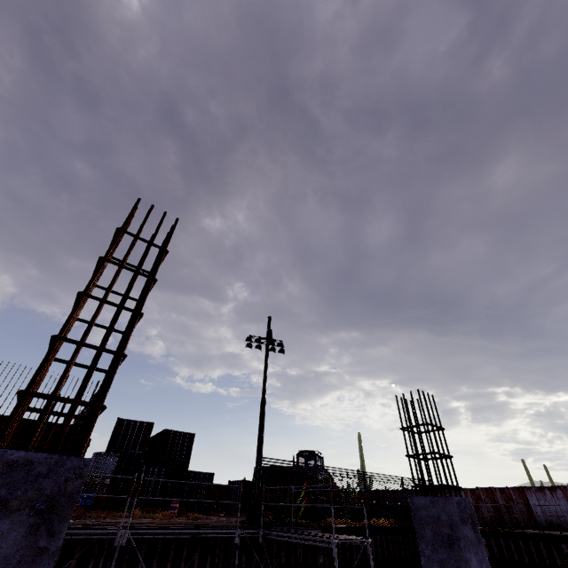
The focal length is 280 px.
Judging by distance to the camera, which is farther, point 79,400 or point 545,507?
point 545,507

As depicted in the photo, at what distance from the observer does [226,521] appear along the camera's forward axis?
14.3 meters

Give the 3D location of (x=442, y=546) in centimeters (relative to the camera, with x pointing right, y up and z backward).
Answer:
(207, -343, -372)

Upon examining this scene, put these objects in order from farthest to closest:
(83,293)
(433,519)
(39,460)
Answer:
(433,519), (83,293), (39,460)

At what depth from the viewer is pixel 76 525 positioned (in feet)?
28.8

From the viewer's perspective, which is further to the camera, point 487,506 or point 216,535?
point 487,506

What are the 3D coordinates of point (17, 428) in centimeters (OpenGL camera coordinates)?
(-1195, -646, -1273)

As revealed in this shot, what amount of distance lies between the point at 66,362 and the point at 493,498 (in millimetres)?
28098

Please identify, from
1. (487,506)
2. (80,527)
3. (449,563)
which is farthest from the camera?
(487,506)

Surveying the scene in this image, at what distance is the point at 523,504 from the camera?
1719 cm

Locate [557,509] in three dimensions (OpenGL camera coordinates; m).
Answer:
(16.80, -13.86, -17.42)

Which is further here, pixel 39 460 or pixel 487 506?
pixel 487 506

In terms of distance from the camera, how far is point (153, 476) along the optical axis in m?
18.6

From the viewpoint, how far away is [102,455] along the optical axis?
1612cm

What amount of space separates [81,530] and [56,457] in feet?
31.1

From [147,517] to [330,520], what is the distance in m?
9.27

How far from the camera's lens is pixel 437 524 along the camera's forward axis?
12.7 feet

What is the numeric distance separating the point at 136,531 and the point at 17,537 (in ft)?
32.3

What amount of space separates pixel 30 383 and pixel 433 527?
4.99 meters

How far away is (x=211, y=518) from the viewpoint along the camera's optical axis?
16656 mm

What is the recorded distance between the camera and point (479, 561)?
364cm

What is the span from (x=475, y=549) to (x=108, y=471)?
18.8m

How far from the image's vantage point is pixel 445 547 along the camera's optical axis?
3.69 m
